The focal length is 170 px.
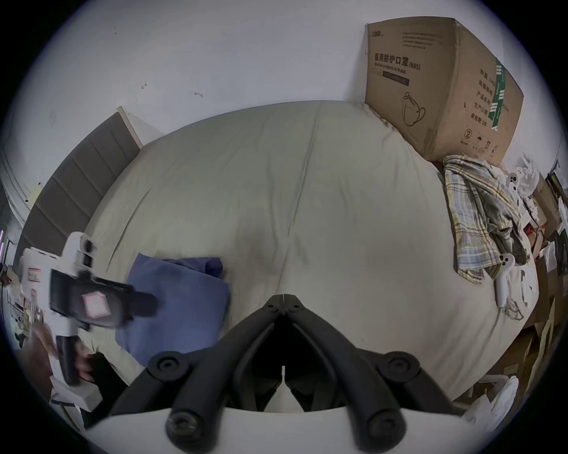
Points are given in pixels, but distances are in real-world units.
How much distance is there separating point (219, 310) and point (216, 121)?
84.9cm

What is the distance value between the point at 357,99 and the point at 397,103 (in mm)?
357

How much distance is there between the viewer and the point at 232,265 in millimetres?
260

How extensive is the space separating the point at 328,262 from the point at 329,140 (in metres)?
0.376

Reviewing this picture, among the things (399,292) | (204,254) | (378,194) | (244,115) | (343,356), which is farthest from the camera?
(244,115)

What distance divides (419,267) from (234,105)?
1049 millimetres

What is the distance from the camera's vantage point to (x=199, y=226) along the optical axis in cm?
31.5

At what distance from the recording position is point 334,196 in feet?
1.039

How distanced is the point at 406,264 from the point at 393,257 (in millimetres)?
27

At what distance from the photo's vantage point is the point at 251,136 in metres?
0.512

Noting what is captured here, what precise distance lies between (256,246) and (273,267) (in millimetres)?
49

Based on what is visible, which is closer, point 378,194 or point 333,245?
point 333,245

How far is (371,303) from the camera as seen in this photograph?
0.661ft

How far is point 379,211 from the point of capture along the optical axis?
0.939 ft

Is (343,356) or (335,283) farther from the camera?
(335,283)

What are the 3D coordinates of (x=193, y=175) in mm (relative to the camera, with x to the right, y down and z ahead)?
(-265, -151, 428)

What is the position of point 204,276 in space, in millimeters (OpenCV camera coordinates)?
(-117, 73, 223)

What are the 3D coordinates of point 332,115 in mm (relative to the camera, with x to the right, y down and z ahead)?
(198, -457, 569)

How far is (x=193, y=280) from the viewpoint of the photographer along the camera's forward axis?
22.0cm

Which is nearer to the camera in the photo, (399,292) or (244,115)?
(399,292)

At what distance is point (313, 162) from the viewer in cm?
38.6

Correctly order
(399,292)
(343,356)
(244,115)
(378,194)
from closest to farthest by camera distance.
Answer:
(343,356), (399,292), (378,194), (244,115)

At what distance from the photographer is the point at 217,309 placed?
209 mm
